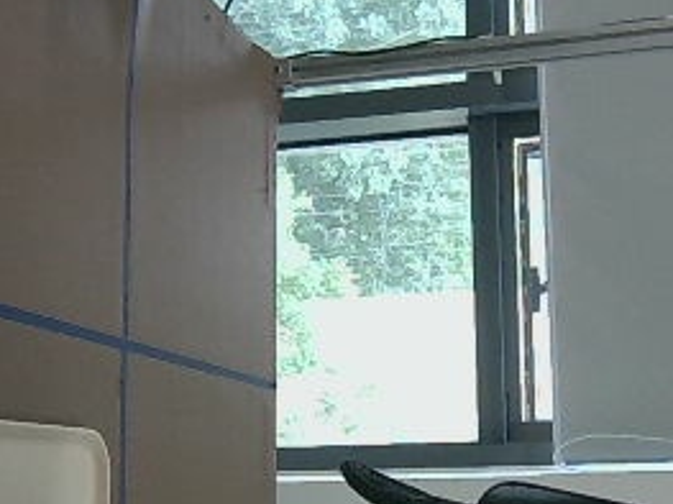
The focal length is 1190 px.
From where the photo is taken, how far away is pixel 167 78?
117.9 centimetres

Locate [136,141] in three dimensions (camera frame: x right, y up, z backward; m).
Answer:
(-0.180, 0.099, -1.100)

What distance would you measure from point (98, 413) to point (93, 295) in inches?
3.86

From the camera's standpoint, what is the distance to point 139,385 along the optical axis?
1.068m

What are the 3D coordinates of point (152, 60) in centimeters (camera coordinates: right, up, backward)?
(-17.2, 17.9, -115.0)

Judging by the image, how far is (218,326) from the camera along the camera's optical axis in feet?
4.119

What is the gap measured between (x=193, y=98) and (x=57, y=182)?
30.7cm

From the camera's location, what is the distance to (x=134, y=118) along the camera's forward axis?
43.48 inches

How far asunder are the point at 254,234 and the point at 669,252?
132.5 centimetres

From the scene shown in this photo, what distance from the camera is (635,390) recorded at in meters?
2.440

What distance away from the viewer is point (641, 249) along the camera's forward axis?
2.471 metres

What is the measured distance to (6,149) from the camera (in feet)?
2.932

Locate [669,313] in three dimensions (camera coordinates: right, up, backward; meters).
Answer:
(0.692, -0.127, -2.436)

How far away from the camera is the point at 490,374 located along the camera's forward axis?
274.7cm

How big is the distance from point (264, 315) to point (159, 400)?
12.06 inches

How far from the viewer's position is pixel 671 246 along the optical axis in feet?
8.038

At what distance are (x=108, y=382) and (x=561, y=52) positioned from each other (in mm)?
682
